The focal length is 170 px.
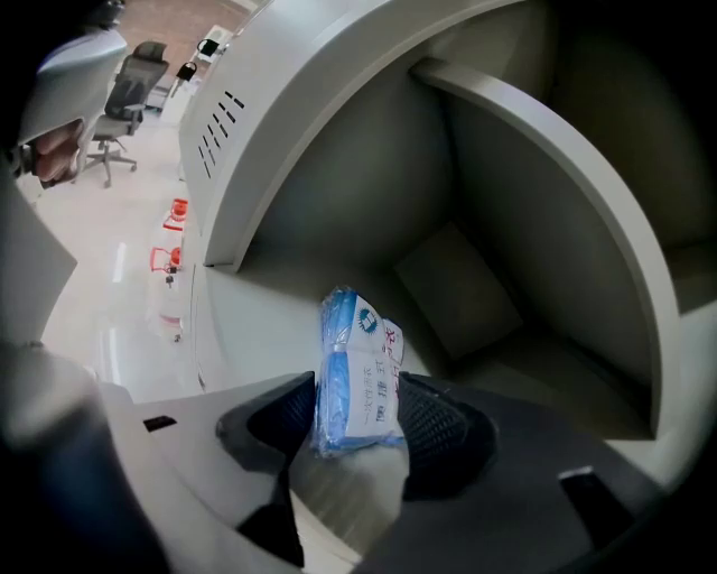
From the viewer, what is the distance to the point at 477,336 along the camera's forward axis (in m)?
0.334

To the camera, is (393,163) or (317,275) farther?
(317,275)

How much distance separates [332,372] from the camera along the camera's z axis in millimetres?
96

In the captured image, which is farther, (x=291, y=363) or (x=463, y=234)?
(x=463, y=234)

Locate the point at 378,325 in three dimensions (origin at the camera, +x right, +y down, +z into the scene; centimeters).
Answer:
(1.5, 2.8, 12.7)

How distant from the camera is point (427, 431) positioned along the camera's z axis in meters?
0.062

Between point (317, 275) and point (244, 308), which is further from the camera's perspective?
point (317, 275)

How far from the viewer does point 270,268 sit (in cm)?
14.3

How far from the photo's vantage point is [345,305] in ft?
0.398

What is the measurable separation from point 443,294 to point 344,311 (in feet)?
1.084

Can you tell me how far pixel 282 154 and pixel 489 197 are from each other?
0.232m

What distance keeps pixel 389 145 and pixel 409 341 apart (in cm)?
26.2

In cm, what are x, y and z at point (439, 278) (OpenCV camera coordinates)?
(19.3, -2.4, 37.6)

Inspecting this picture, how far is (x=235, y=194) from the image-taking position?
7.2 cm

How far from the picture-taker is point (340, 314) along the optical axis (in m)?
0.118

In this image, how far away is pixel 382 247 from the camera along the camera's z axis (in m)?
0.293

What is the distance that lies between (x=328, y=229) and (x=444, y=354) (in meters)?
0.366

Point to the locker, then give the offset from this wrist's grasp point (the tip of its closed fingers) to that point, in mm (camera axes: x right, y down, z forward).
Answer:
(336, 202), offset (-14, -136, 44)
